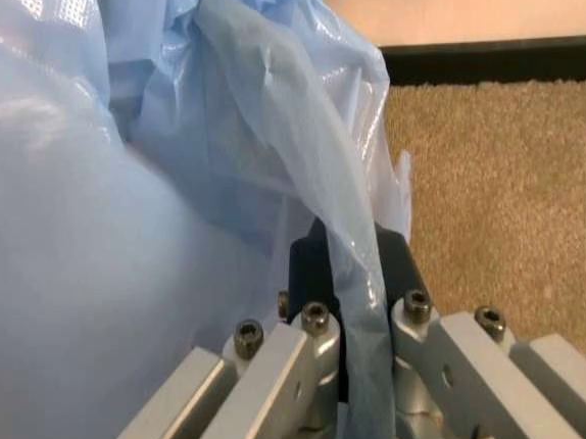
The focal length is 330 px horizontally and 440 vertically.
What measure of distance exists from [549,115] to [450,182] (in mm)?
139

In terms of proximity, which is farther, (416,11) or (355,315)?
(416,11)

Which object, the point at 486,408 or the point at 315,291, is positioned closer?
the point at 486,408

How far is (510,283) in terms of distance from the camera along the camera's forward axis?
0.345m

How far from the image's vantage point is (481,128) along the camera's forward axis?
1.355 feet

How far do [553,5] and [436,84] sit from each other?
0.134m

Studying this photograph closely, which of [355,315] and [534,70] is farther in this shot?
[534,70]

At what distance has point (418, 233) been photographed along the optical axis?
15.30 inches

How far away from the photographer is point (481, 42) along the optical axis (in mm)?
394

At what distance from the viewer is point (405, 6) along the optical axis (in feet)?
1.242

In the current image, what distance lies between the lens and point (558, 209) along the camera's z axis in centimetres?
35.9

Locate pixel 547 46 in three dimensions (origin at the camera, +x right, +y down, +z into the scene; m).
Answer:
(0.300, -0.153, 0.377)

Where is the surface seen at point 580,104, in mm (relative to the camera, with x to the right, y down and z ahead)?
(353, -106, 391)

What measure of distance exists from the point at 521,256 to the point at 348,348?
0.351m

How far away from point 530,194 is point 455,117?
0.113 meters

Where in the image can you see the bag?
(286, 111)

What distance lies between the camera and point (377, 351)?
0.295 ft

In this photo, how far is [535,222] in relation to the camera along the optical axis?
0.361 meters
